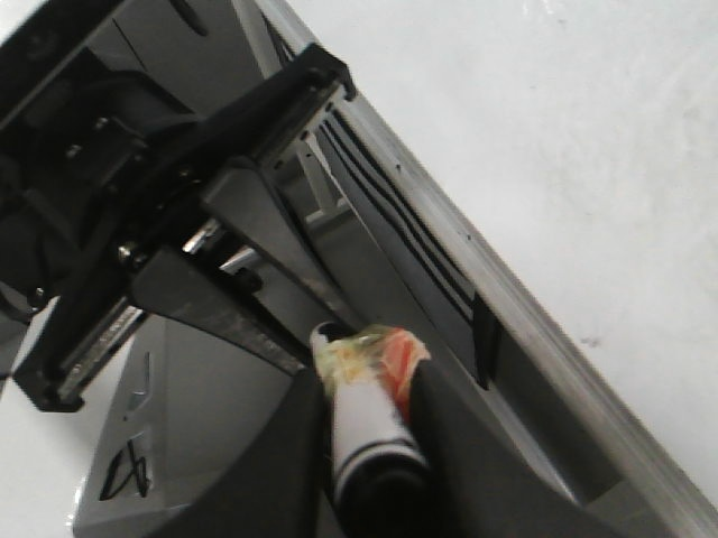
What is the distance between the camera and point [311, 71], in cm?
Roughly 19.7 centimeters.
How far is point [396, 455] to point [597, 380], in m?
Roughly 0.165 meters.
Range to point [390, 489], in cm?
Roughly 8.4 centimeters.
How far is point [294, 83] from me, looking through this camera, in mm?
Roughly 195 millimeters.
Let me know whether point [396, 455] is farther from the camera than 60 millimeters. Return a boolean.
True
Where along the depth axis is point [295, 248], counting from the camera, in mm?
Roughly 171 millimeters.
